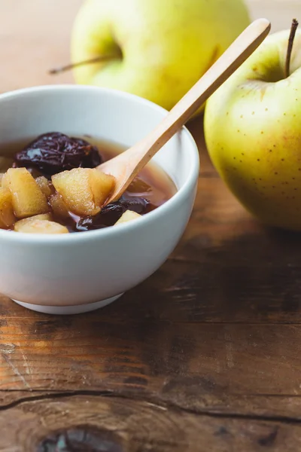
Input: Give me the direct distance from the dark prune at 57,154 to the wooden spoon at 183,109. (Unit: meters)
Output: Roughly 0.06 metres
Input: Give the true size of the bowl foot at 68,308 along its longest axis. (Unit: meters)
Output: Roughly 0.05 metres
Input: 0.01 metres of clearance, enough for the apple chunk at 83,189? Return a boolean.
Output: False
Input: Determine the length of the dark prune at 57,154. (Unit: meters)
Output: Roughly 0.04 metres
